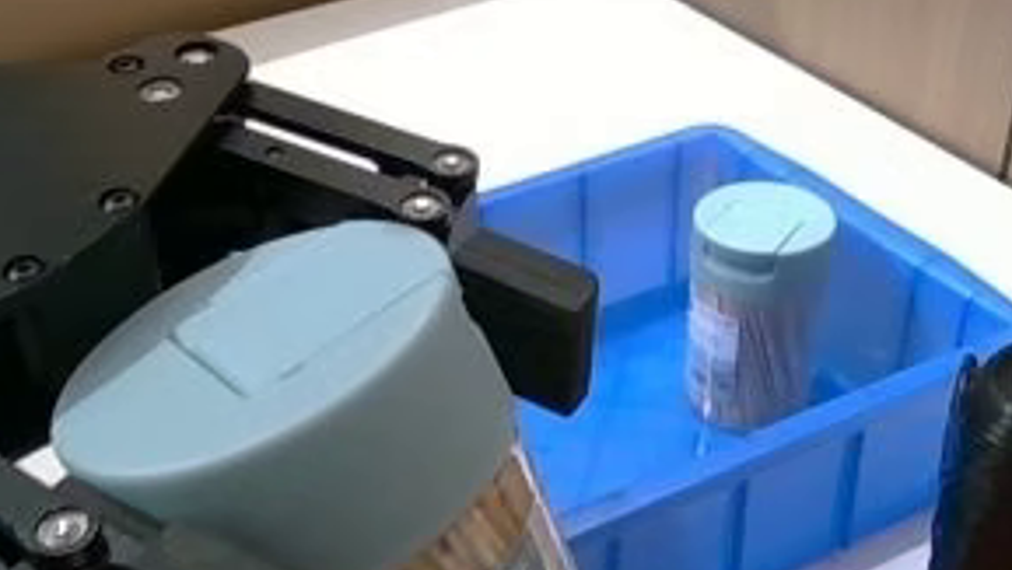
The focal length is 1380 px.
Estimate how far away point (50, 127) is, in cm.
17.9
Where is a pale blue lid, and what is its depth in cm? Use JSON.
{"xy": [309, 407], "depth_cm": 13.9}
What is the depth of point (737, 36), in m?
0.788
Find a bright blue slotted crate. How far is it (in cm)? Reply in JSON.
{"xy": [684, 512], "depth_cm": 41.0}
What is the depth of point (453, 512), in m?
0.149
